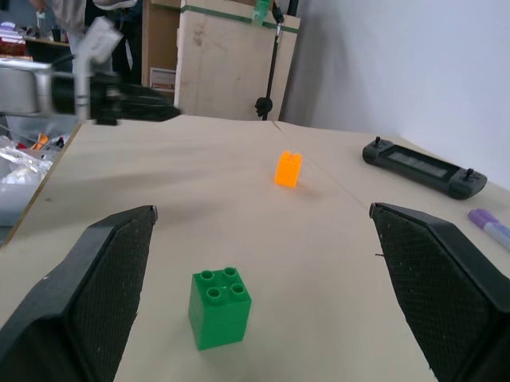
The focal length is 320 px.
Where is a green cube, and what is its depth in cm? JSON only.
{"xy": [219, 306], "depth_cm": 19.4}
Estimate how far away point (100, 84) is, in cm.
32.4
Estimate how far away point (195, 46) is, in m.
1.084
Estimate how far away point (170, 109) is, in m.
0.361
